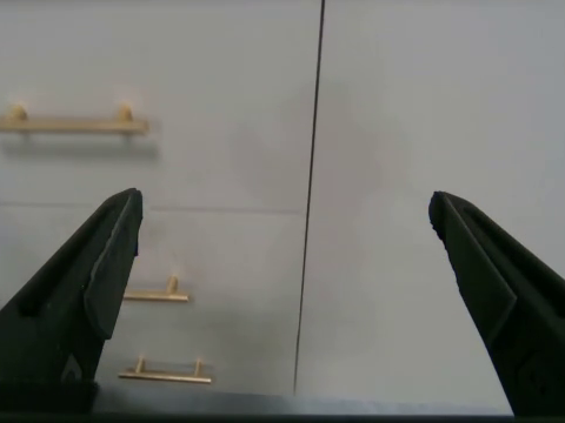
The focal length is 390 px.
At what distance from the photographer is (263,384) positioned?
699 millimetres

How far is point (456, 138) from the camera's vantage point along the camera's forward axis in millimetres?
308

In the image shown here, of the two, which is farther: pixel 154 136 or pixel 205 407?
pixel 205 407

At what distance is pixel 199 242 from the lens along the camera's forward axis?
1.322 feet

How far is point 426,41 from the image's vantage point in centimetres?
24.9

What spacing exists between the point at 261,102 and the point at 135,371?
1.722ft

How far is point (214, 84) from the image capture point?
0.273 meters

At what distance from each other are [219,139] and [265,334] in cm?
33.9

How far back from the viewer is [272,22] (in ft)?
0.795

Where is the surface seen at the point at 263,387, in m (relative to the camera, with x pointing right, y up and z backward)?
(-0.037, -0.325, -0.709)

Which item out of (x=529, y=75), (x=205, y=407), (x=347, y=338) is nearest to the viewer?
(x=529, y=75)

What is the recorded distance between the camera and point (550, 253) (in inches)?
16.46

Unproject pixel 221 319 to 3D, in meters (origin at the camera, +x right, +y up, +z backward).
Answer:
(-0.083, -0.146, -0.521)

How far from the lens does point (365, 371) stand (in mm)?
657

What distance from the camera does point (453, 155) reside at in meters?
0.322

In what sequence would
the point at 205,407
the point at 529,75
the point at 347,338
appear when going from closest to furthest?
the point at 529,75
the point at 347,338
the point at 205,407

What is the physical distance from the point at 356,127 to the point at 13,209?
33.6cm

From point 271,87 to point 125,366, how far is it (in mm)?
582

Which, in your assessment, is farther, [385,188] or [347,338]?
[347,338]

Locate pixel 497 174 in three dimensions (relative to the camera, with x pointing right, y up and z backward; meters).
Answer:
(0.182, 0.032, -0.336)

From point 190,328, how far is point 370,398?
1.402ft

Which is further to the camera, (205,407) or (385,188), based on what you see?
(205,407)

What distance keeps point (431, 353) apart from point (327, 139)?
43.8cm
